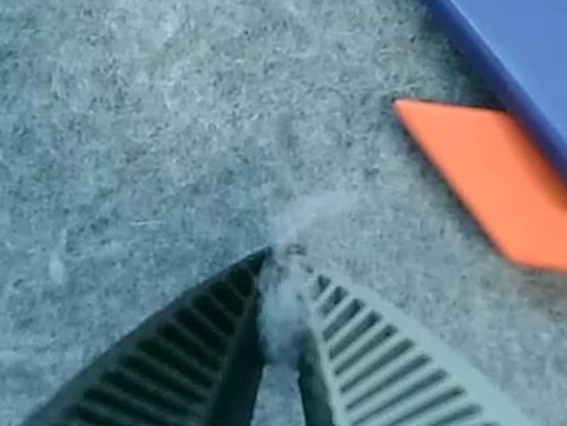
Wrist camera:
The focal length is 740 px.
> whats closer to the camera the surface at x=158, y=298 or the surface at x=244, y=375
surface at x=244, y=375
> Of the surface at x=487, y=5 and the surface at x=271, y=127, which sits deeper in the scene?
surface at x=271, y=127
> please estimate depth for the surface at x=480, y=285
Use millimetres. Just the number.
133
